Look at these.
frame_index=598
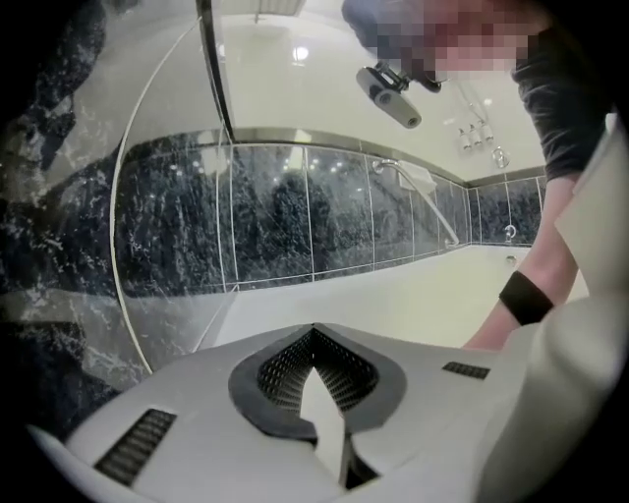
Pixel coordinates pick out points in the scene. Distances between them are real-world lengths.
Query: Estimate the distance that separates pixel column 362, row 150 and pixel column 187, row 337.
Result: 25.4 inches
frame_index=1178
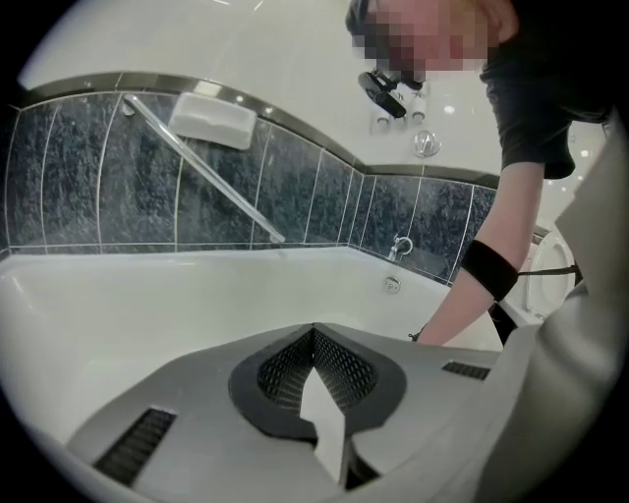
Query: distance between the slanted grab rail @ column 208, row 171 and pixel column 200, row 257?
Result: 9.4 inches
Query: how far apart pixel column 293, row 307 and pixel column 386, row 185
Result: 28.8 inches
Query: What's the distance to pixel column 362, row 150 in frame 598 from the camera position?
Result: 18.1 inches
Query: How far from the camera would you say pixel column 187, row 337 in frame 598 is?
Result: 4.3 inches
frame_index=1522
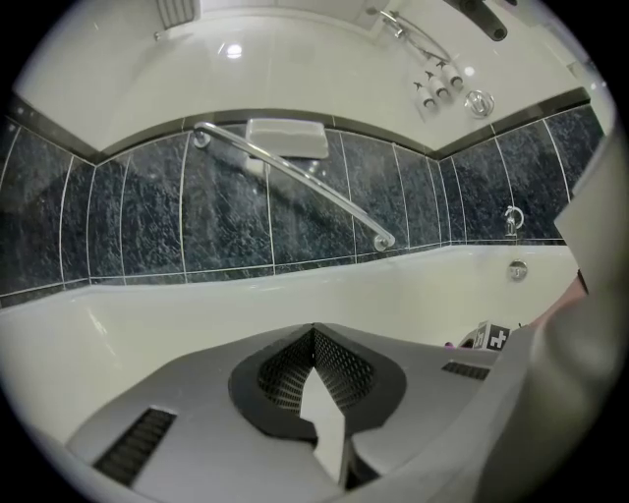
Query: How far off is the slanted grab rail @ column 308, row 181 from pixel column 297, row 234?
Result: 5.4 inches
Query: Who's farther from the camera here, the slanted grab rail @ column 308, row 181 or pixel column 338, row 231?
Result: Pixel column 338, row 231
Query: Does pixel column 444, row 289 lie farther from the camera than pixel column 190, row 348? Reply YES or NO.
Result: YES
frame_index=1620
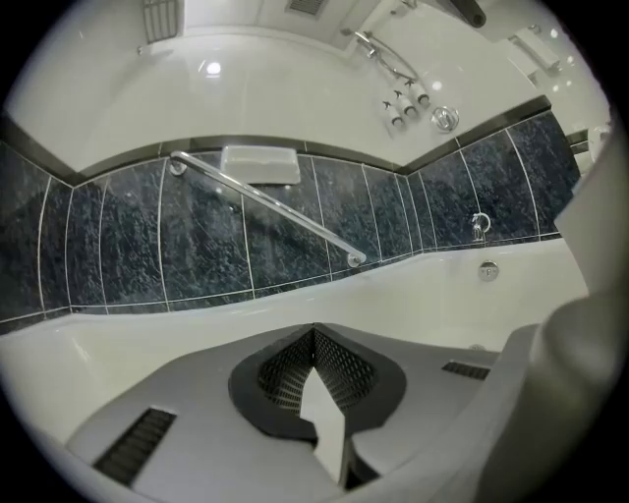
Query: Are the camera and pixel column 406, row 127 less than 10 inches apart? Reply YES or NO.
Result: NO
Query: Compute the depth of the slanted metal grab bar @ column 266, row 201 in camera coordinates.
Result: 12.2 inches
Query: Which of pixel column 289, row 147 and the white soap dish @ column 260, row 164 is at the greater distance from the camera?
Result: Pixel column 289, row 147
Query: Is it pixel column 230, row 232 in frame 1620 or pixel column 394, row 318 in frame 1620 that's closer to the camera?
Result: Pixel column 230, row 232 in frame 1620
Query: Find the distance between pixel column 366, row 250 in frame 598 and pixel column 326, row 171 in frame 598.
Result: 11.5 inches
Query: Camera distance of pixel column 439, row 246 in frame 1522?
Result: 20.8 inches
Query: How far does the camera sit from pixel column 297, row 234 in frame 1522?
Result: 14.7 inches
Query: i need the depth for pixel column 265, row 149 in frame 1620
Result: 15.2 inches
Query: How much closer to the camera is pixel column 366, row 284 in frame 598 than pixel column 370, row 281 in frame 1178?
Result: 10.9 inches
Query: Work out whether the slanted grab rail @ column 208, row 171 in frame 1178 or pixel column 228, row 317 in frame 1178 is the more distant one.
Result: Pixel column 228, row 317 in frame 1178
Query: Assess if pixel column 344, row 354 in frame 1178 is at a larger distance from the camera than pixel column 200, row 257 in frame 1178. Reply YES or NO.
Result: NO
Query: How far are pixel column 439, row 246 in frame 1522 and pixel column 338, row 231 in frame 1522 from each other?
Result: 20.2 inches
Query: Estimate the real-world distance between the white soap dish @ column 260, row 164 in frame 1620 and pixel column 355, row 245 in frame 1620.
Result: 15.1 inches
